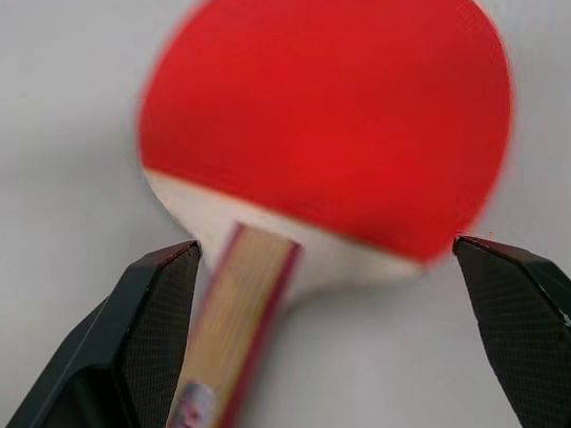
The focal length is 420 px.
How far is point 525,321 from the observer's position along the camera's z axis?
74 millimetres

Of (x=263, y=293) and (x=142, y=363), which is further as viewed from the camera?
(x=263, y=293)

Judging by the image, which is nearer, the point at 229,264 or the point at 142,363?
the point at 142,363

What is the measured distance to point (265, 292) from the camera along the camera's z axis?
132 millimetres

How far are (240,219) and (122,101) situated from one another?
0.083m

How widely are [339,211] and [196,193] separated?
0.051 meters

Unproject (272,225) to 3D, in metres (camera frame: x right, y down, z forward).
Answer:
(-0.005, 0.004, 0.144)

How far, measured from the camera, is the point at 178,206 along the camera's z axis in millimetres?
147

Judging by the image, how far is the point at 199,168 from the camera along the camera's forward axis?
5.97 inches

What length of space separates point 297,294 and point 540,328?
0.077 metres

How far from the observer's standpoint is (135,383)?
0.063 metres

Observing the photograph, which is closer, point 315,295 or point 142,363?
point 142,363

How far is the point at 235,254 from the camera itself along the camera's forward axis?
137mm

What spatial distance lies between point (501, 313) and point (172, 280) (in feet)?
0.216

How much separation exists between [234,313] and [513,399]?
0.255ft

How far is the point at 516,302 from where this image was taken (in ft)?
0.251

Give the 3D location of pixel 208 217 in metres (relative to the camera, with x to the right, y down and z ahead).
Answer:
(-0.027, 0.001, 0.146)

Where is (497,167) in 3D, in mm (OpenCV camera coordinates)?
(72, -16, 140)

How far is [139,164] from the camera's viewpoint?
0.171 m

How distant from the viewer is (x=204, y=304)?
12.9 cm

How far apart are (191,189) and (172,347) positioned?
77 millimetres
